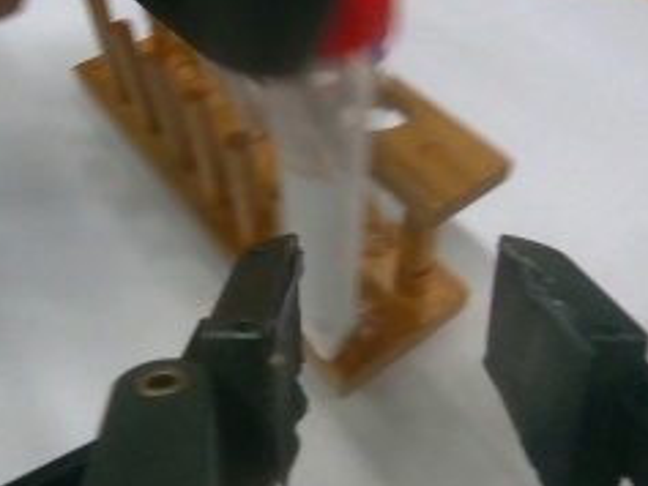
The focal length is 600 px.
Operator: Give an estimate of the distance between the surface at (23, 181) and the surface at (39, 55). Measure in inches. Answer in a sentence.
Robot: The distance from the surface at (23, 181) to the surface at (39, 55) is 4.3 inches.
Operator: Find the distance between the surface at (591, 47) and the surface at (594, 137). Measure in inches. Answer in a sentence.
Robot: Between the surface at (591, 47) and the surface at (594, 137), the distance is 3.5 inches.
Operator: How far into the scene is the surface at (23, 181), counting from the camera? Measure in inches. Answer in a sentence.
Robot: From the lens, the surface at (23, 181) is about 11.7 inches away.
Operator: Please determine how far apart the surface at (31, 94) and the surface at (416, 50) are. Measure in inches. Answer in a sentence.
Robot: The distance from the surface at (31, 94) to the surface at (416, 50) is 9.0 inches.
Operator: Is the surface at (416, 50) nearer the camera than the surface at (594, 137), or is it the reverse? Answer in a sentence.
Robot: Of the surface at (416, 50) and the surface at (594, 137), the one in front from the camera's view is the surface at (594, 137).
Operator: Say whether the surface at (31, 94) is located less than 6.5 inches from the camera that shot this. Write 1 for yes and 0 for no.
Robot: 0
